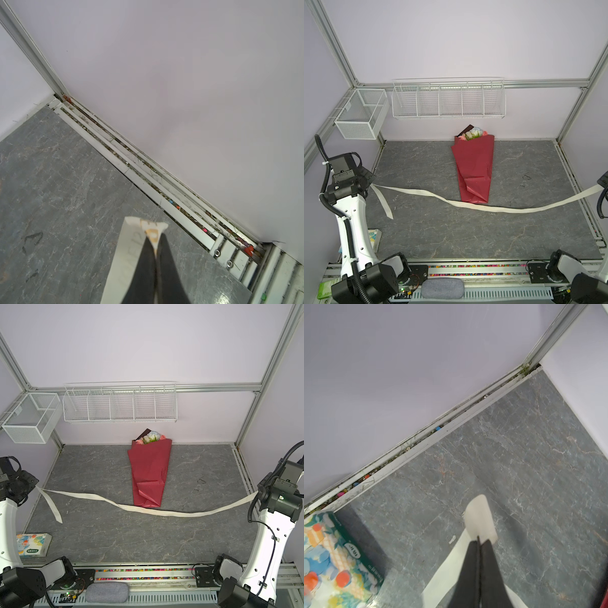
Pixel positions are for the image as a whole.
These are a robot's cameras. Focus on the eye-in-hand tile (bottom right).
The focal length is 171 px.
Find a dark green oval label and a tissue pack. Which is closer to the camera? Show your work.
Dark green oval label: at (353, 551), depth ≈ 25.7 cm
Tissue pack: at (308, 562), depth ≈ 21.8 cm
Compare the depths: 21.8 < 25.7
Answer: tissue pack
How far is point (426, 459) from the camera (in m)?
0.353
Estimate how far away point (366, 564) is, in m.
0.264
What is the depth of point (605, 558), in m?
0.430
